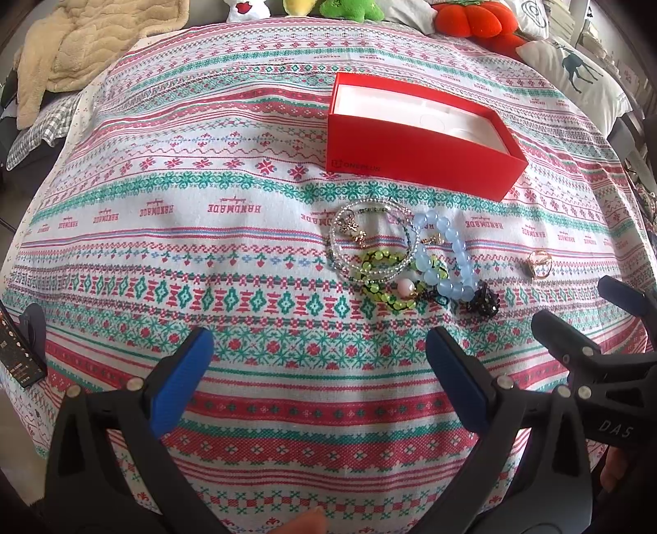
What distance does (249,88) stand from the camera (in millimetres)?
245

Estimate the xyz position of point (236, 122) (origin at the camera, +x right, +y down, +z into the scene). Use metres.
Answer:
(-0.080, -0.135, 0.214)

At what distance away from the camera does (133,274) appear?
0.504 feet

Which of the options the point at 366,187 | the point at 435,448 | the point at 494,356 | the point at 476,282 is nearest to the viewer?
the point at 435,448

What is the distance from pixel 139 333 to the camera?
0.13 metres

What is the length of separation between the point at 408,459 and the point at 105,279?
0.815ft

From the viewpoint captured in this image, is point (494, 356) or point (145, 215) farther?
point (145, 215)

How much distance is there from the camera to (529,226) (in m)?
0.19

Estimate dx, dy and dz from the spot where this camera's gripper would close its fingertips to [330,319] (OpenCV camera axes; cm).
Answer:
(0.8, 0.3, 2.2)

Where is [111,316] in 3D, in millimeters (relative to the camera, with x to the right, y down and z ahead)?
(-153, 42, 138)

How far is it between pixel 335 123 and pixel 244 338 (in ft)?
0.52

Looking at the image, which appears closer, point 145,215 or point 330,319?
point 330,319

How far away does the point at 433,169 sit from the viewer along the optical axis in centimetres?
18.5

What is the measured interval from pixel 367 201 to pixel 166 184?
164 millimetres

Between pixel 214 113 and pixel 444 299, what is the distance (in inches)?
10.95

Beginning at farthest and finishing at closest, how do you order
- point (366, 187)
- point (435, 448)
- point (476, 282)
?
point (366, 187)
point (476, 282)
point (435, 448)

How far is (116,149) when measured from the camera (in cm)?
19.7

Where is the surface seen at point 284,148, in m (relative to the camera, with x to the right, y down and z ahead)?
(-0.030, -0.099, 0.210)

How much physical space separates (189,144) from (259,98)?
10.3 cm

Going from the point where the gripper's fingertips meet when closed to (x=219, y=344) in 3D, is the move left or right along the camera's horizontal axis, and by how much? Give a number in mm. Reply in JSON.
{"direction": "left", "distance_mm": 58}

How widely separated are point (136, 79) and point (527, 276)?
0.68 meters

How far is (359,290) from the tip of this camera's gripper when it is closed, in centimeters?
4.8

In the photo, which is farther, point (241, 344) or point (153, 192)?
point (153, 192)

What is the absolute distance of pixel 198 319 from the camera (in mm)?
146

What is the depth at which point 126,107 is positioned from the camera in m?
0.27

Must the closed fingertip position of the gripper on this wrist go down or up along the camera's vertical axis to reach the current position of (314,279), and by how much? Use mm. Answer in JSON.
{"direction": "up", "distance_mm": 22}

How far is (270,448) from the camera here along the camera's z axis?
111 mm
